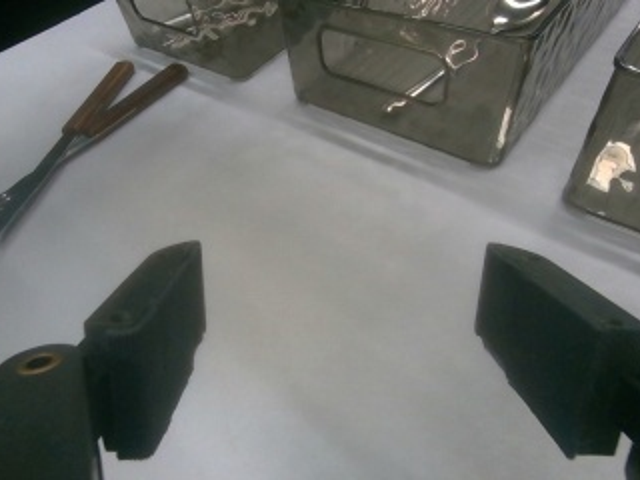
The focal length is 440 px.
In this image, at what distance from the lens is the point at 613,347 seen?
0.068 m

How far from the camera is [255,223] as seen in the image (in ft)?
0.801

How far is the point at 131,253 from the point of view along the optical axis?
0.787 ft

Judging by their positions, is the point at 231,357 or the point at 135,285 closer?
the point at 135,285

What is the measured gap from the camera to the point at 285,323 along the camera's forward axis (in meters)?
0.202

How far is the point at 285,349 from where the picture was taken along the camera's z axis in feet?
0.637

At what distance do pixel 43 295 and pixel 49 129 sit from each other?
0.166 m

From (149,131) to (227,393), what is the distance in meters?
0.211

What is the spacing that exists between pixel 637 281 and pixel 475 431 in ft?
0.337

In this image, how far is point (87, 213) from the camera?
10.39 inches

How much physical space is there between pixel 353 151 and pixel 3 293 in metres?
0.217

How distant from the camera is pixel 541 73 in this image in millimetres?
228

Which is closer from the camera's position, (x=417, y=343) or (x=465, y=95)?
(x=417, y=343)

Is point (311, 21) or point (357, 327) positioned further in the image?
point (311, 21)

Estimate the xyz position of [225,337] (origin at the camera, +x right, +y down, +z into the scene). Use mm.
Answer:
(-44, 45, 201)

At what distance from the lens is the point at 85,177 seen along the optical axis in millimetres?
286

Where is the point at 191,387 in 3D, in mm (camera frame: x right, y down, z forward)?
(-57, 64, 187)

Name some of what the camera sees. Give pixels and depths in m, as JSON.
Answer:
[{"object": "knife", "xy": [39, 181], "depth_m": 0.283}]
